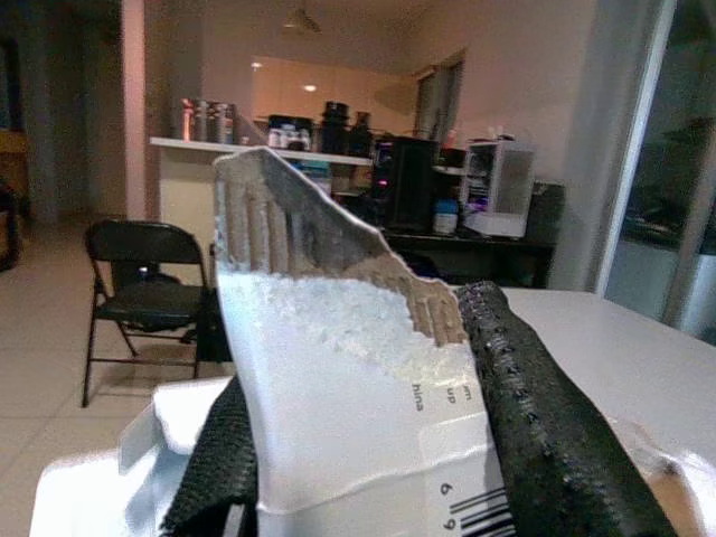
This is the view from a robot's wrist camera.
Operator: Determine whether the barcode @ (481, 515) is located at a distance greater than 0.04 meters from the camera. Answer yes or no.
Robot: Yes.
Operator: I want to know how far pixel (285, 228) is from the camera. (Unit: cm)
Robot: Depth: 6.8 centimeters.
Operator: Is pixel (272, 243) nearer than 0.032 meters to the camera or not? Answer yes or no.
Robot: No.
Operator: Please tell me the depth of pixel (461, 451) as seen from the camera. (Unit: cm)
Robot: I'd estimate 6.6 centimeters.
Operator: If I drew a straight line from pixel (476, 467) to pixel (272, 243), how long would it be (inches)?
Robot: roughly 1.7 inches
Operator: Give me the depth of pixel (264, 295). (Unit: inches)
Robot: That's 2.5 inches.
